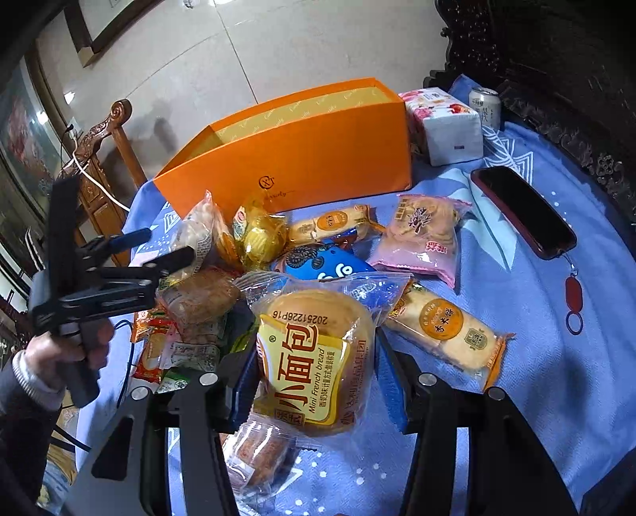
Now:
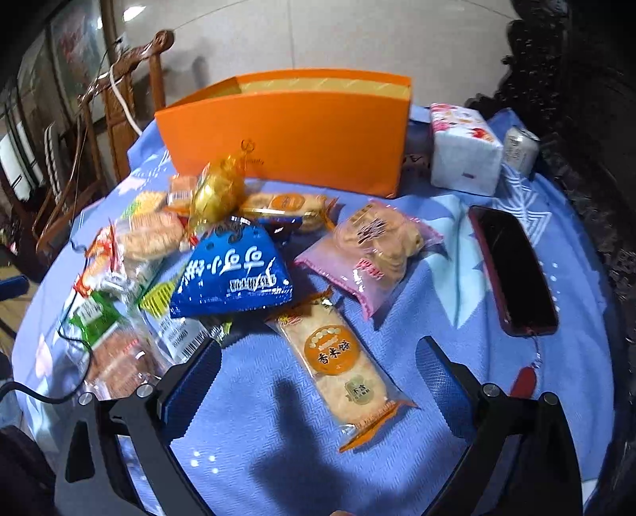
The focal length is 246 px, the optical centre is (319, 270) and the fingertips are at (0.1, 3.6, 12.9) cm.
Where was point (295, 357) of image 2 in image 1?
[408, 343]
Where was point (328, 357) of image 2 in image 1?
[442, 326]
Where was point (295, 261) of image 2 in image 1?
[371, 265]
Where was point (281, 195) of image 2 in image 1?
[321, 217]
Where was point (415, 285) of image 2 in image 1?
[467, 249]
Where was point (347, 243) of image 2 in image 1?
[404, 235]
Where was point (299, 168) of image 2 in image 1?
[321, 188]
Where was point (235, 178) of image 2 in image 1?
[274, 214]
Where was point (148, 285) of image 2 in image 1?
[226, 342]
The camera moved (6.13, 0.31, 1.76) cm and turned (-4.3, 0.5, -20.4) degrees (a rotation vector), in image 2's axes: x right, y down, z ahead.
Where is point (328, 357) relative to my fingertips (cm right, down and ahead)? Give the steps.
Match in image 1: (442, 326)
Lens distortion: too large to triangulate
Depth by eye ≈ 13.8 cm
Right of the camera ≈ 0.5 cm
Down from the camera ≈ 5.1 cm
From the fingertips = (right, down, depth) - fingertips = (0.5, 5.1, 13.8) - (0.1, 3.6, 12.9) = (0.4, 1.5, 0.9) cm
Would closing now pinch that exact spot? maybe
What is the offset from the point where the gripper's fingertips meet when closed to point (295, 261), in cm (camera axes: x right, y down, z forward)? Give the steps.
Match in image 1: (371, 265)
Lens distortion: small
With the camera's turn undone = (371, 265) rotated by (4.3, -0.5, 20.4) degrees = (371, 265)
Disparity in x = 371 - 295 = 76 px
Pixels from centre = 371 - 319 = 52 px
Depth = (focal length * move right - pixels from centre * move ahead) / disparity = (246 * 6.13 - 52 * 1.76) / 76 = (1507.98 - 91.52) / 76 = 1416.46 / 76 = 18.6 cm
Right of the camera = (x - centre x) * depth / focal length = (295 - 319) * 18.6 / 246 = -1.8 cm
Down from the camera = (y - centre y) * depth / focal length = (261 - 270) * 18.6 / 246 = -0.7 cm
From the fingertips = (right, down, depth) - fingertips = (-1.8, -0.7, 18.6) - (0.1, 3.6, 12.9) = (-1.9, -4.3, 5.7) cm
Would closing now pinch that exact spot? no
